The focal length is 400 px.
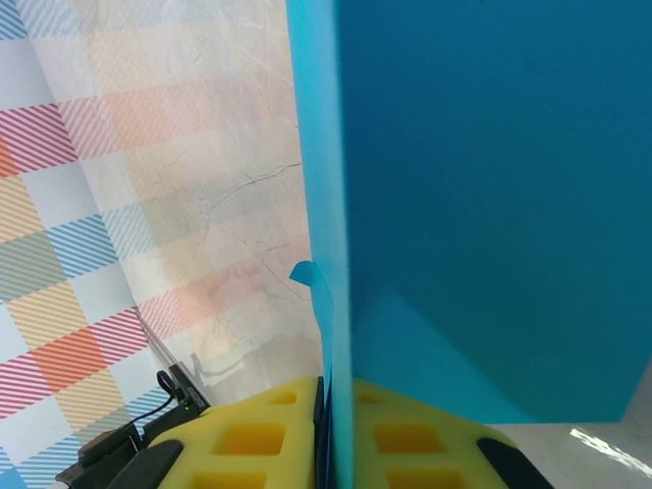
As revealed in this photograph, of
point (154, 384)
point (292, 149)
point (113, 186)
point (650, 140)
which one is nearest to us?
point (650, 140)

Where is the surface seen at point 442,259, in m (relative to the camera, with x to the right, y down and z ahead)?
(0.028, 0.003, 0.092)

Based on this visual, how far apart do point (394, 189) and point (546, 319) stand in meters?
0.04

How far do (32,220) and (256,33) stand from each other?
2.056 feet

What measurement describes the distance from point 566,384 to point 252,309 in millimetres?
157

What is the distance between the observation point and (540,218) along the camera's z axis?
76 mm

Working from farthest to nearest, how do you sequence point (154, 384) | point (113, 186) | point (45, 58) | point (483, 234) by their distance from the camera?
point (154, 384) → point (45, 58) → point (113, 186) → point (483, 234)

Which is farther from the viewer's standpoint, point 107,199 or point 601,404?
point 107,199

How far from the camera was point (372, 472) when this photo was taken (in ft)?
0.18

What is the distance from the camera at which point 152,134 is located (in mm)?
242

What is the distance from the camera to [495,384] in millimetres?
96

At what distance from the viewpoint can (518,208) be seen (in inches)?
3.05

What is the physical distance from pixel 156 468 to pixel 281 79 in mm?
103

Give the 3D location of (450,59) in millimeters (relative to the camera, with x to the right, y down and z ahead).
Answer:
(24, -35, 74)

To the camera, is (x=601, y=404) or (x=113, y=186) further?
(x=113, y=186)

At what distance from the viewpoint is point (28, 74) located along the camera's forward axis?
56.0cm

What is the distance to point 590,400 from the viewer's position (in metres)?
0.08

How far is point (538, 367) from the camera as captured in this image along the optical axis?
3.42 inches

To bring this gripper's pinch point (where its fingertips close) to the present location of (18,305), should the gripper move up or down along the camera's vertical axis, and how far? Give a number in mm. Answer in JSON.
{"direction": "down", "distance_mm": 55}

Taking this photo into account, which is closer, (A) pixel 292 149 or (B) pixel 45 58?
(A) pixel 292 149

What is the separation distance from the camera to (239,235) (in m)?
0.19

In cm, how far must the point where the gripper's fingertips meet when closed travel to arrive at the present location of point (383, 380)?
2.8

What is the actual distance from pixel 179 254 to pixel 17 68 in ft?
1.58

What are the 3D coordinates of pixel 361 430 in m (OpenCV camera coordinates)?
(0.006, 0.030, 0.064)

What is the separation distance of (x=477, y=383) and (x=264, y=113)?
0.10 metres

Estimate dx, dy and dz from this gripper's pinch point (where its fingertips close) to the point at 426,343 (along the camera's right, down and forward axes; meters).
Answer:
(0.026, -0.010, 0.010)

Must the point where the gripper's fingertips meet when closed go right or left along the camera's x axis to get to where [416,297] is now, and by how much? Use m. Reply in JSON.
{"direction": "right", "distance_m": 0.022}
